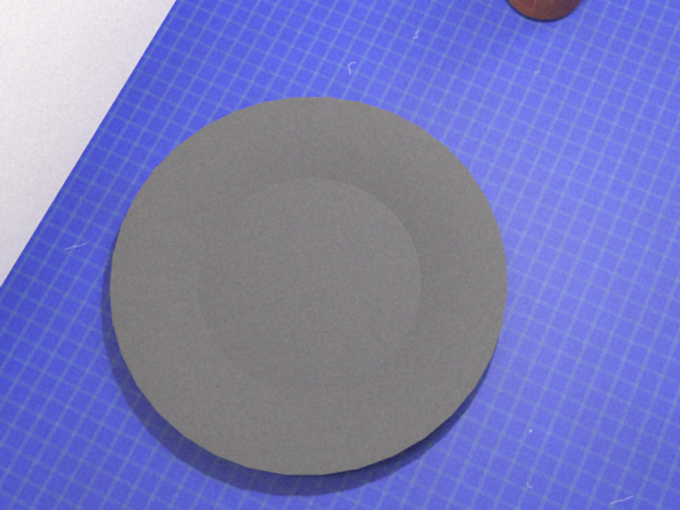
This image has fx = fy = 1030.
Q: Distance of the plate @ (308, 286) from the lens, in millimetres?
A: 615 mm
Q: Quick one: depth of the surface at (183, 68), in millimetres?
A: 671 mm
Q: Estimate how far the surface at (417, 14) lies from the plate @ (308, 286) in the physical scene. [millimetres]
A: 201 mm
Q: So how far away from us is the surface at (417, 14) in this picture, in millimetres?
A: 680 mm
